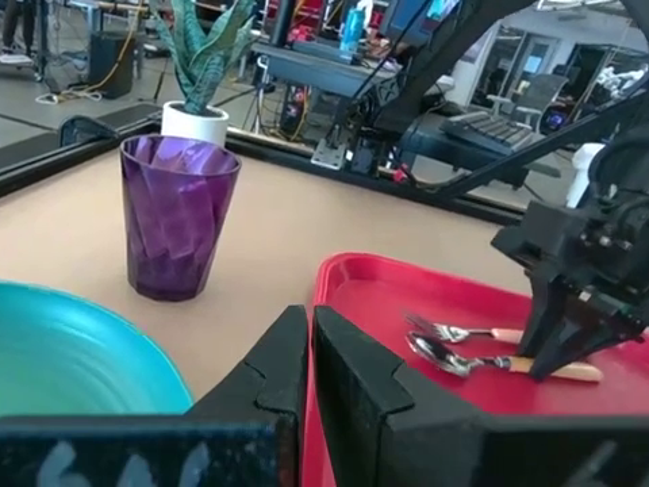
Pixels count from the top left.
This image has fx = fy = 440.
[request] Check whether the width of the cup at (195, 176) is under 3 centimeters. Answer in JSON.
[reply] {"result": false}
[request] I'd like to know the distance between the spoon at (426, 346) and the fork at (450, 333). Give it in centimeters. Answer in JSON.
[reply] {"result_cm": 4.7}
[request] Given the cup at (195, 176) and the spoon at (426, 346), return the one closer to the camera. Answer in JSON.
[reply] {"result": "cup"}
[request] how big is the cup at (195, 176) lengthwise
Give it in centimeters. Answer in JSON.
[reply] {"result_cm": 13.7}
